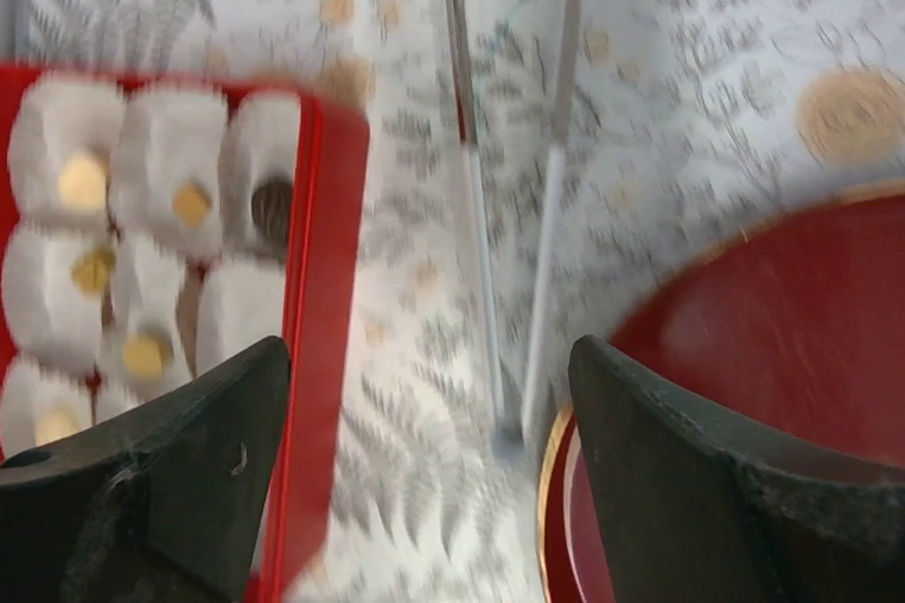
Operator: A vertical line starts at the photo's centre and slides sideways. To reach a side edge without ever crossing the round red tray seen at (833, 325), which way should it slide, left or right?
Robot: Left.
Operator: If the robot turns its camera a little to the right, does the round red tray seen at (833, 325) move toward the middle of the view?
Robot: Yes.
